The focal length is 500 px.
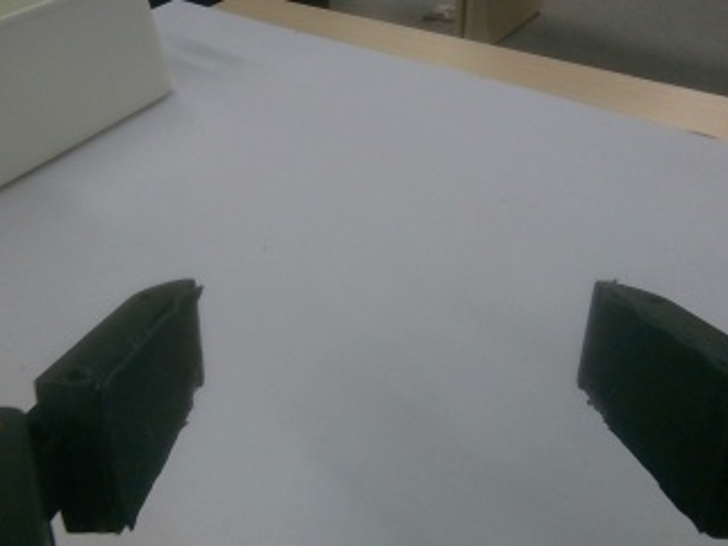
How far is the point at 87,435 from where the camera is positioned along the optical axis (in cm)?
6.2

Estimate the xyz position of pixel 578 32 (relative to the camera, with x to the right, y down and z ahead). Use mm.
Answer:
(842, -942, 1961)

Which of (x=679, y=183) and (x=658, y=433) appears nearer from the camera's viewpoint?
(x=658, y=433)

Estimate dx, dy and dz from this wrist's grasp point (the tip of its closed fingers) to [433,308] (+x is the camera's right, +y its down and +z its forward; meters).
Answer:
(0.030, 0.011, 0.134)

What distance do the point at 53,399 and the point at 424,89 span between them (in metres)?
0.372

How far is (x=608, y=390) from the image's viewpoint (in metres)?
0.091

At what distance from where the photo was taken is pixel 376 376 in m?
0.223

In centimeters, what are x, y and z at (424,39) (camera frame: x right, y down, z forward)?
(6.1, -23.6, 50.0)

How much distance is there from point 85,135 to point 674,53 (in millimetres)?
2066

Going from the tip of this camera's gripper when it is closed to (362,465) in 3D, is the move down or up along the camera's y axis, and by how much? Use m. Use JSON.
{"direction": "down", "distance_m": 0.070}

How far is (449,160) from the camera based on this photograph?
324 mm

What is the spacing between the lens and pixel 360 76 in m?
0.409

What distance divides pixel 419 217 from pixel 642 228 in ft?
0.395

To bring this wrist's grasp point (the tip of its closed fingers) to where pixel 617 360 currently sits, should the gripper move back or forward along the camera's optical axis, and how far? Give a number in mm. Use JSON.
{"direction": "back", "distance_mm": 24}

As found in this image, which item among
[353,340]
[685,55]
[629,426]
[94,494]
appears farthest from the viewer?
[685,55]

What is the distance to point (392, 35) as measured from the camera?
51.6cm

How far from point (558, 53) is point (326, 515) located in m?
2.048

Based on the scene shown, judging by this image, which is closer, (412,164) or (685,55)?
(412,164)

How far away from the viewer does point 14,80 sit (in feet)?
1.017

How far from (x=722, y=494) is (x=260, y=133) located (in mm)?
344

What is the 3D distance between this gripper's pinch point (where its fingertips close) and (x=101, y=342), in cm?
6.0

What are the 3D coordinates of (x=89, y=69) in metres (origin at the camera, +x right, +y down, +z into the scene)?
(-0.196, -0.146, 0.345)

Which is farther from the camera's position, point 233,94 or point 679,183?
point 233,94

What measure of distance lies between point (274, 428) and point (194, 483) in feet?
0.123

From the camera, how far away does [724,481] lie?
0.069 meters

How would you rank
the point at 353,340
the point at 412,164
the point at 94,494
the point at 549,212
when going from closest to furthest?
the point at 94,494, the point at 353,340, the point at 549,212, the point at 412,164

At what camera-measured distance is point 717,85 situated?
1.653 m
